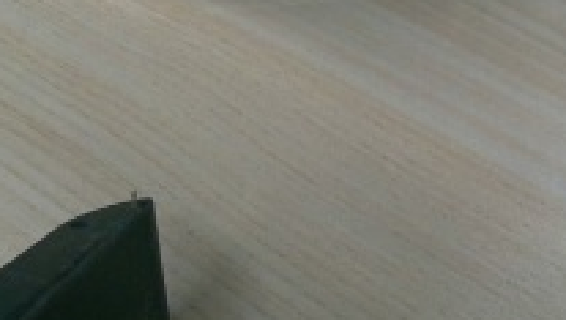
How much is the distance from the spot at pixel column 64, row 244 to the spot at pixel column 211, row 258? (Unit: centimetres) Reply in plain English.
A straight line from the spot at pixel column 64, row 244 to the spot at pixel column 211, row 258 would be 3.5cm long.
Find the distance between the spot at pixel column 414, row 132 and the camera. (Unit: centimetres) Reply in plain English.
The camera is separated from the spot at pixel column 414, row 132 by 11.2cm.
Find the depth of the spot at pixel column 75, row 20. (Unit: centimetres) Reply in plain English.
From the lens, the spot at pixel column 75, row 20 is about 13.9cm away.
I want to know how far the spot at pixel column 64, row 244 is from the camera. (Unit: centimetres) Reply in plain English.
In this image, the depth of the spot at pixel column 64, row 244 is roughly 7.5cm.
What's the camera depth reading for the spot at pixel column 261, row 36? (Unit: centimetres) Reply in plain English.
The camera is separated from the spot at pixel column 261, row 36 by 12.9cm.
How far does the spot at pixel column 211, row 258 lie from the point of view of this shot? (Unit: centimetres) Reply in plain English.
In this image, the depth of the spot at pixel column 211, row 258 is roughly 10.7cm.
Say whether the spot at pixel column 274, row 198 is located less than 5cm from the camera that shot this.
No
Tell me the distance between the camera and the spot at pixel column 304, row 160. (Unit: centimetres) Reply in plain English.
As far as I can tell, the spot at pixel column 304, row 160 is 11.3cm from the camera.
